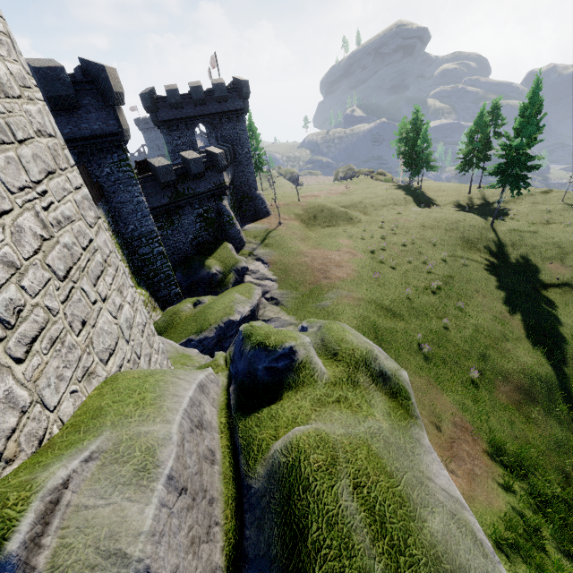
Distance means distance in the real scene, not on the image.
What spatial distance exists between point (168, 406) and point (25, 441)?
1318 millimetres

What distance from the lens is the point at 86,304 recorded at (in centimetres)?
394

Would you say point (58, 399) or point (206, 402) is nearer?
point (58, 399)

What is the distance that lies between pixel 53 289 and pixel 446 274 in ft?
100.0

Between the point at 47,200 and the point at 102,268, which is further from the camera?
the point at 102,268

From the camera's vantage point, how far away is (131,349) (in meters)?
5.03

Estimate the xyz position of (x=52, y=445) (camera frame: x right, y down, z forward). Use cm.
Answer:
(-208, 141, 254)

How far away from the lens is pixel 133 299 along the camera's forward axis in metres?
5.85

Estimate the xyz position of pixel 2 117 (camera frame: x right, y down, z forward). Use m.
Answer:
(-3.21, -1.90, 3.23)

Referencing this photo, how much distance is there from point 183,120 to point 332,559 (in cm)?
3884

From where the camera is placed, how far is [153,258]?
21250 millimetres

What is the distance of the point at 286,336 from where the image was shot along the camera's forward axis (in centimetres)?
491

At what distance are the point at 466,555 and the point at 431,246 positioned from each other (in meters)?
33.2

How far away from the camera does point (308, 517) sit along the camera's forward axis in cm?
249

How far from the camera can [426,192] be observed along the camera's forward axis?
54.0 metres

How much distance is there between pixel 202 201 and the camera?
28.5 meters

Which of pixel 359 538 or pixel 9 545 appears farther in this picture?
pixel 359 538

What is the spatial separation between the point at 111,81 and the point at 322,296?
18.8 metres

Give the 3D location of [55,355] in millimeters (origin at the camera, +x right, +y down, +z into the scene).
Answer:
(-2442, 735, 3035)

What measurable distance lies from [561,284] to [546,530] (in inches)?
937

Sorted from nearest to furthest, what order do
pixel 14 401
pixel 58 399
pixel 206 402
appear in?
1. pixel 14 401
2. pixel 58 399
3. pixel 206 402

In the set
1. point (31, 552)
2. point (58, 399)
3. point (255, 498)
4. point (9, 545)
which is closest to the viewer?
point (9, 545)

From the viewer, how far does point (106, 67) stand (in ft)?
51.2
